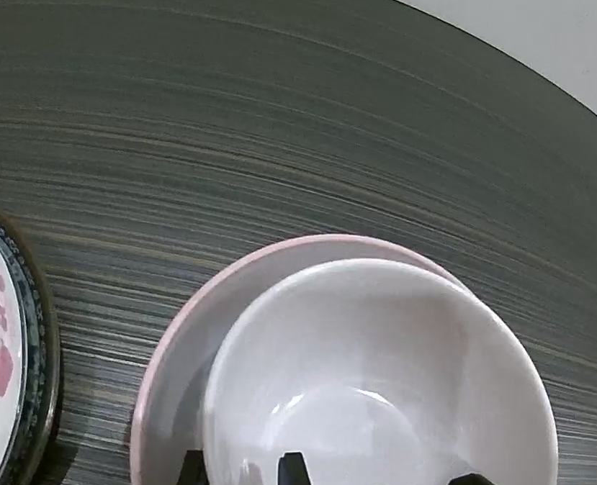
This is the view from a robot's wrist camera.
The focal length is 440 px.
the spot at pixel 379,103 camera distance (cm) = 32.8
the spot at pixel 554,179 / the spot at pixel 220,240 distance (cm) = 32.1
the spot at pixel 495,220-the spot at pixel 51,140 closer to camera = spot at pixel 51,140
